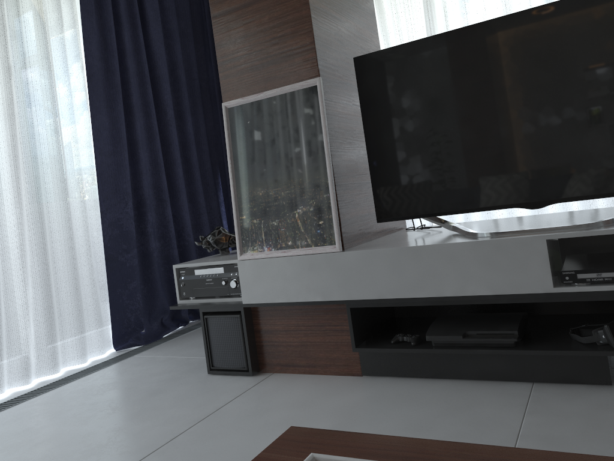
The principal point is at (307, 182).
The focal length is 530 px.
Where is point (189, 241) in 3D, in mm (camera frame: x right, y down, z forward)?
(-821, 404, 3709)

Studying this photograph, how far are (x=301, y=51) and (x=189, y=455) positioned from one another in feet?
4.99

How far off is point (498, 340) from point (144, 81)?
2761 mm

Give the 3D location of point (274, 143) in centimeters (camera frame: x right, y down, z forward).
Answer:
(-14, -17, 224)

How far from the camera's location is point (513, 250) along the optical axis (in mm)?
1760

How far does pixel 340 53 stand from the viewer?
2.36m

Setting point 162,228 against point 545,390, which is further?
point 162,228

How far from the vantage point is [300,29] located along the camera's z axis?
7.15ft

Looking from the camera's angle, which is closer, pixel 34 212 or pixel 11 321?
pixel 11 321

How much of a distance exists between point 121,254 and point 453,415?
7.41 feet

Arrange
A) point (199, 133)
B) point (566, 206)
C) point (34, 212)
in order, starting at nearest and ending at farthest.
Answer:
point (34, 212) → point (566, 206) → point (199, 133)

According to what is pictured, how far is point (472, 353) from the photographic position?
1837 millimetres

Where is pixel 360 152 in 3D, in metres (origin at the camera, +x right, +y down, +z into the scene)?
(0.24, -0.14, 2.40)

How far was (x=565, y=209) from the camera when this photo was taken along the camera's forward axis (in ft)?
10.1

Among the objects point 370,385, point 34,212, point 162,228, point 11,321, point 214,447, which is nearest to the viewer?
point 214,447

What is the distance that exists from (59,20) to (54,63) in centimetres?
26

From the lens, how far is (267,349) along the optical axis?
7.60 ft

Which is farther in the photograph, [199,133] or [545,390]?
[199,133]

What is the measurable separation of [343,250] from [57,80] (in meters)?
2.04

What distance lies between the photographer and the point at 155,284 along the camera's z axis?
3.44 meters

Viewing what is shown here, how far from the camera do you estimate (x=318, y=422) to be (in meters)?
1.73

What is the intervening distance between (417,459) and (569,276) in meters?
1.17

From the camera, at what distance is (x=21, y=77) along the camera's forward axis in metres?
2.84
